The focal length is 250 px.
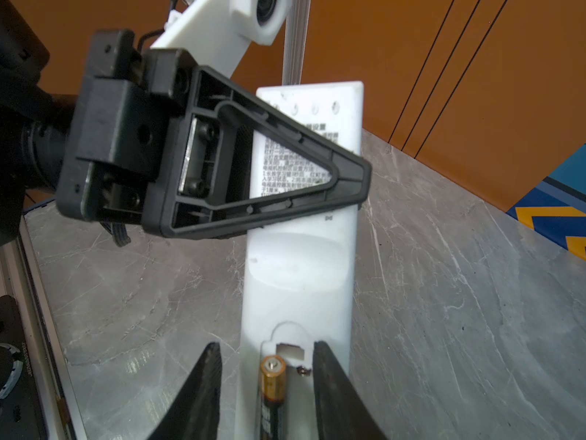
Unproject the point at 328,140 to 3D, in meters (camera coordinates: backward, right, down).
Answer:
(-0.099, 0.014, -0.030)

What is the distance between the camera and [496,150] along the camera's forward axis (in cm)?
50.8

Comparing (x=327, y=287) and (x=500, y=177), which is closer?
(x=327, y=287)

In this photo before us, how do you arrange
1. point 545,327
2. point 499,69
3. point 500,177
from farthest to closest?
point 500,177, point 499,69, point 545,327

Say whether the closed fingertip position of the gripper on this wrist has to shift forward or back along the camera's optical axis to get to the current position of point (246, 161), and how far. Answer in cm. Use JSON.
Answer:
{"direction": "forward", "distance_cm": 2.9}

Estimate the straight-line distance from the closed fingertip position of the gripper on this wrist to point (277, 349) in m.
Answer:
0.012

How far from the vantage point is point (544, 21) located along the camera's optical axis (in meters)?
0.393

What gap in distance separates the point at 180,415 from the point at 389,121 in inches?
26.69

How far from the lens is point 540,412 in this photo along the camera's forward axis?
0.329 m

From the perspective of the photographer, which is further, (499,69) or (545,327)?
(499,69)

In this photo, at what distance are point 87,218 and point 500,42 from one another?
60.9 cm

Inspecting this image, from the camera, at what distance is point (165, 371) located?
29.5 cm

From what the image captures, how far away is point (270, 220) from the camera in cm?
10.0

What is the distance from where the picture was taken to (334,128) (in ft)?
0.347

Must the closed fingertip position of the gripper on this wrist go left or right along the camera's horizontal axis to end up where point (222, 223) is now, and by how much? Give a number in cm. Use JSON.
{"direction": "left", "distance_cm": 1.8}

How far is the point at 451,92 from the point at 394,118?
0.400ft

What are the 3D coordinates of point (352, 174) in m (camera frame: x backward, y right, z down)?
(-0.100, 0.023, -0.017)

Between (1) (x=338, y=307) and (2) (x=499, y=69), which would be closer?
(1) (x=338, y=307)

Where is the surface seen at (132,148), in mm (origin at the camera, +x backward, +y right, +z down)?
(-80, -56, -23)

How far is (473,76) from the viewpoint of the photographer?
47.7cm

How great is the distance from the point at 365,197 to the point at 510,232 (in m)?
0.543

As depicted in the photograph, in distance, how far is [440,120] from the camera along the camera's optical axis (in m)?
0.548

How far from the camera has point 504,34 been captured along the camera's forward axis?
426 mm

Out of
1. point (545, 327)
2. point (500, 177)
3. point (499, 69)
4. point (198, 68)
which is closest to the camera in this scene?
point (198, 68)

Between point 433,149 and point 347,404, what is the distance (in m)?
0.630

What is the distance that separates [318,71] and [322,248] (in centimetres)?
71.5

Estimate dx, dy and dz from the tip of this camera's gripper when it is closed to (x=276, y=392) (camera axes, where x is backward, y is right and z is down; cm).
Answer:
(-0.3, 0.3, 1.5)
